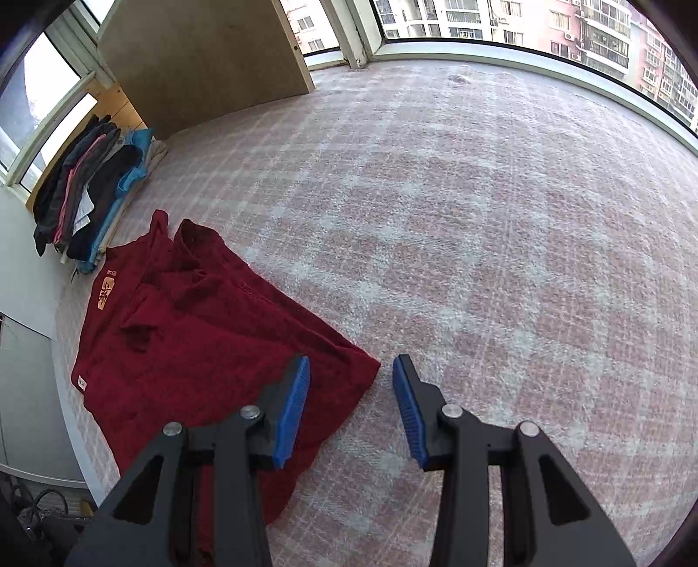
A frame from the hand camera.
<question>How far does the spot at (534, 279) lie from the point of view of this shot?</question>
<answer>Around 111 mm</answer>
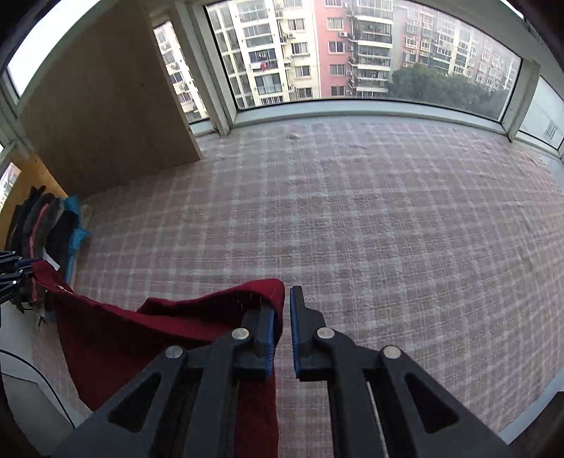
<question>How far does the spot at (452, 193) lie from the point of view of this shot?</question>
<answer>Around 272 mm</answer>
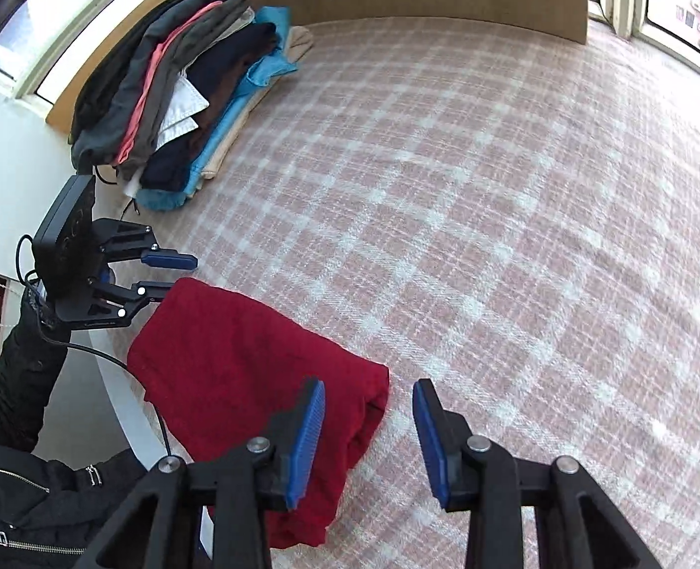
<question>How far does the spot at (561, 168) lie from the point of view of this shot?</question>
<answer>Around 177 mm</answer>
